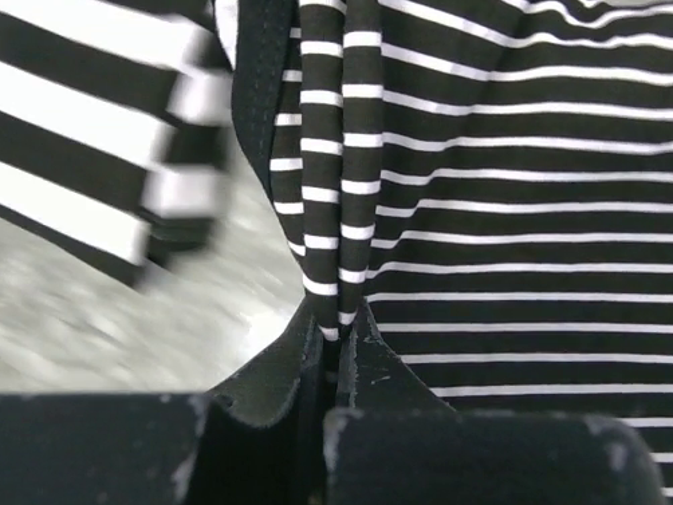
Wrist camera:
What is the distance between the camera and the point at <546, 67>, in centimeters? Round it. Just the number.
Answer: 17
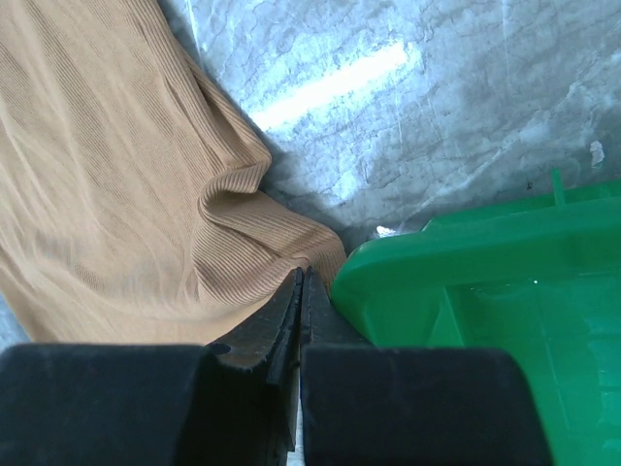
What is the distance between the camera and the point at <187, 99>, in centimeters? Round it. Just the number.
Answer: 17
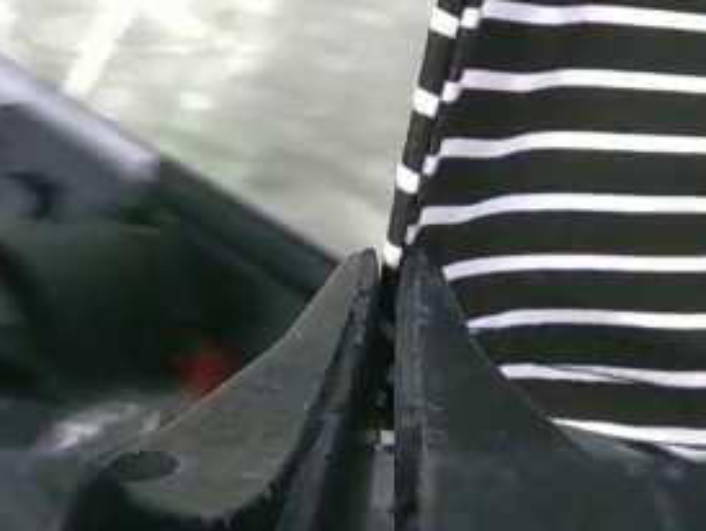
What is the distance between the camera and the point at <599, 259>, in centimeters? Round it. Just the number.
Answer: 18
